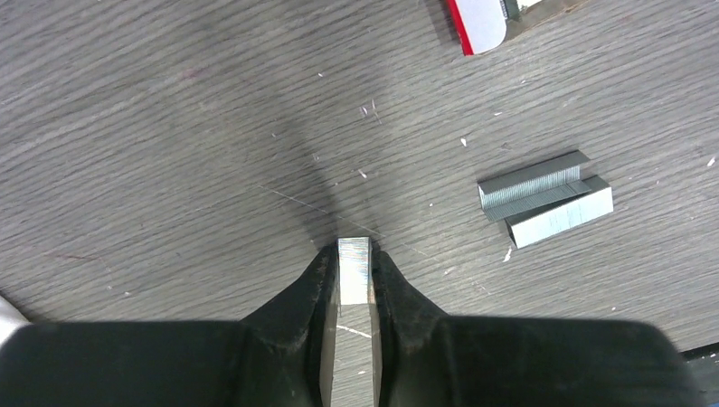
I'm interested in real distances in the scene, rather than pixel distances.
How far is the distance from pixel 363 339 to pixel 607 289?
0.11m

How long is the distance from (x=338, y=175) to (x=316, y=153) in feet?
0.04

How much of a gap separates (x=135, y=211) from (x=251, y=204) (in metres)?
0.04

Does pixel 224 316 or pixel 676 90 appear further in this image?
pixel 224 316

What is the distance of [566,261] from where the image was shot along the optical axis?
0.539ft

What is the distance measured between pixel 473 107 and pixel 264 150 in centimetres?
6.7

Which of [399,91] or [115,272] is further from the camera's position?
[115,272]

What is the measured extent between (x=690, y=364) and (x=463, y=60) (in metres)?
0.23

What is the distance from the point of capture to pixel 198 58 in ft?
0.35

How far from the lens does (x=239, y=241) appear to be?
5.61 inches

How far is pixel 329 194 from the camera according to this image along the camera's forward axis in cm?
13.5

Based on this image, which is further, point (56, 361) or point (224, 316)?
point (224, 316)

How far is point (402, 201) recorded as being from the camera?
139mm

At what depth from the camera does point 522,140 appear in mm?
130

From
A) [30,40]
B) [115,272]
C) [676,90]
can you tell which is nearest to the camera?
[30,40]

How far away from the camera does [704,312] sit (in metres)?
0.19

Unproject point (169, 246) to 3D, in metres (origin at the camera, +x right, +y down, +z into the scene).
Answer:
(-0.069, 0.016, 0.141)

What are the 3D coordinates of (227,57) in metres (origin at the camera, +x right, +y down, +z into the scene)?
(-0.036, -0.040, 0.107)

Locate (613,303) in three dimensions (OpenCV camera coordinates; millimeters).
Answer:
(120, 47, 183)

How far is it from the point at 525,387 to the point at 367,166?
4.09 inches

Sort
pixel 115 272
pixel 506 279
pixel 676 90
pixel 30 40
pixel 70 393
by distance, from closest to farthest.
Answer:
pixel 70 393 < pixel 30 40 < pixel 676 90 < pixel 115 272 < pixel 506 279

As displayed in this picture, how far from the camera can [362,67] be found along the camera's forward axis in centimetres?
11.2

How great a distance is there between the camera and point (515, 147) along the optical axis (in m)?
0.13
